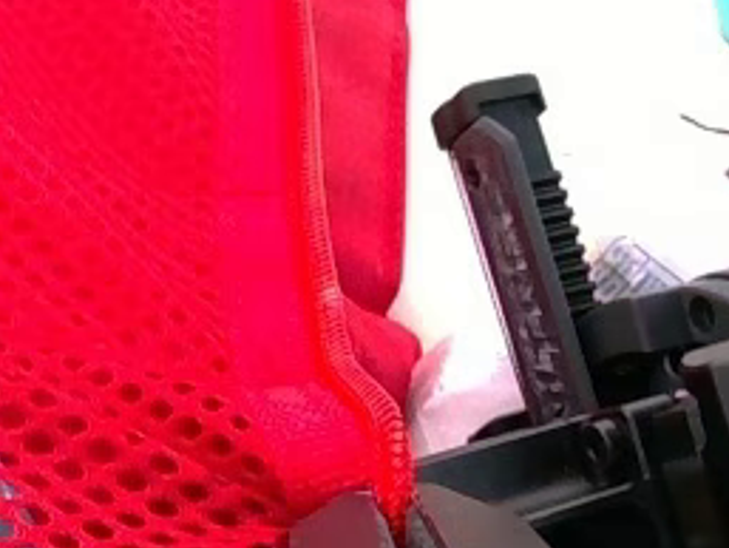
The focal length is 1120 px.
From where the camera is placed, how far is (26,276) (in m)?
0.124

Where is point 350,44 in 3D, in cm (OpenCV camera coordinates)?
(-0.3, -3.8, 19.6)

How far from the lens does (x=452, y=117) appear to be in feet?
0.504

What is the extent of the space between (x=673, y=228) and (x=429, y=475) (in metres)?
0.151

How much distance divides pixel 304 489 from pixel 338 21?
11.0 centimetres

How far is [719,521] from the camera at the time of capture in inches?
4.58

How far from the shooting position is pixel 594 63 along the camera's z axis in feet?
0.941

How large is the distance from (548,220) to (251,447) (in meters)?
0.053

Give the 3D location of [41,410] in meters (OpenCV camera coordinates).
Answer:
(-0.033, 0.014, 0.112)

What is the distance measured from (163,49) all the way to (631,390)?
0.262 ft

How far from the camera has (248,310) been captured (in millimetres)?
127

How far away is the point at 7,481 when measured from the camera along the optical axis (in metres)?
0.105

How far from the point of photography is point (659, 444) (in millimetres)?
120

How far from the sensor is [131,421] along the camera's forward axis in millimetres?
113

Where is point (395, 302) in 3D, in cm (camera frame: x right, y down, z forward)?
(0.5, 0.5, 17.3)

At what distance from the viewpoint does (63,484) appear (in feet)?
0.350
